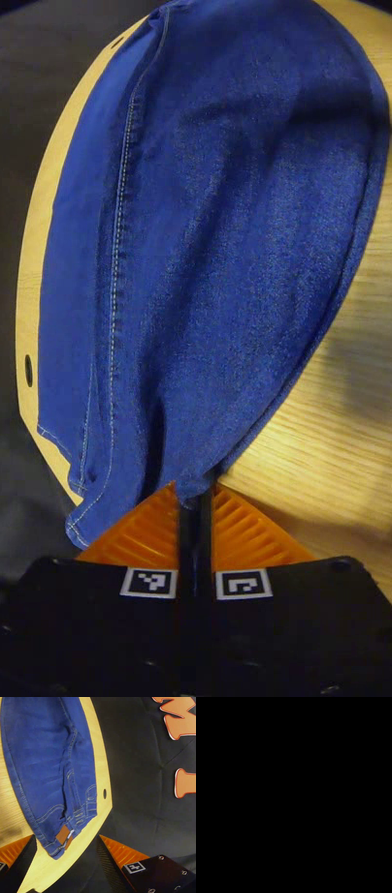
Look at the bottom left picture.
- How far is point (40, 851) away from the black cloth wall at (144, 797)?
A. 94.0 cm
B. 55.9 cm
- B
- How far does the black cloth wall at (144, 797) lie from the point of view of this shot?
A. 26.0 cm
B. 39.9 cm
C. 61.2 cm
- C
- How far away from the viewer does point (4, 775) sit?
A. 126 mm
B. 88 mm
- A
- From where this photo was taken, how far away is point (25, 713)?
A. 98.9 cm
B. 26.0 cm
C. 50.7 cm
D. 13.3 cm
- D
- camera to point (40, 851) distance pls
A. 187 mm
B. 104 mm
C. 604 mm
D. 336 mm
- A
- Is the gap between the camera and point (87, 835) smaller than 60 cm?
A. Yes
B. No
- A
